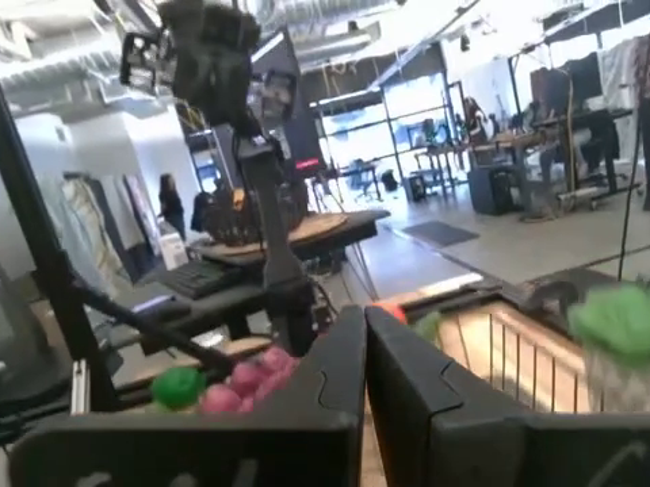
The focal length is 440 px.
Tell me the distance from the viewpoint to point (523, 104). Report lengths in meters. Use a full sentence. In camera coordinates, point (523, 104) has a depth of 5.221 m.
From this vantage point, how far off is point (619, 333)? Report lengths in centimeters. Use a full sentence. Looking through the camera, point (619, 333) is about 33.0 cm away.
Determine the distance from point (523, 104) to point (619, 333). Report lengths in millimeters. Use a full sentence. The real-world distance between point (523, 104) and point (619, 333) is approximately 5609 mm.
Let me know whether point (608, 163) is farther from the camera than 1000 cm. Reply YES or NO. NO
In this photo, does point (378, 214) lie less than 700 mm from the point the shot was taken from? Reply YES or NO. NO
